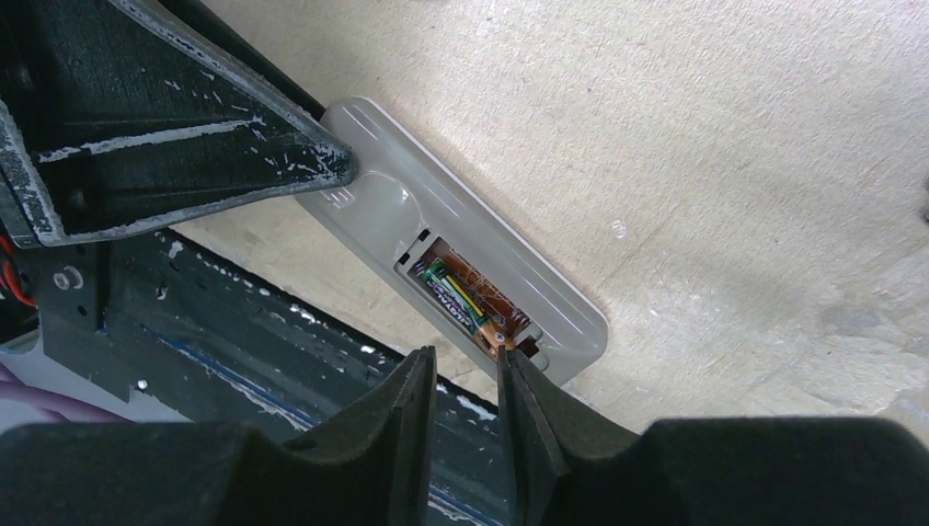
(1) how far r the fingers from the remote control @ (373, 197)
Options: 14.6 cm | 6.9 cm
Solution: 6.9 cm
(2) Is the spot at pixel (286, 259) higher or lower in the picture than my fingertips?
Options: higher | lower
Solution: higher
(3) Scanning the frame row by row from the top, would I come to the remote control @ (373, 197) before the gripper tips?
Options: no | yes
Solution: yes
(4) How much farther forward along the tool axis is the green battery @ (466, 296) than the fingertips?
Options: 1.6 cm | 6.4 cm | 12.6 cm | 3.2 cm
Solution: 3.2 cm
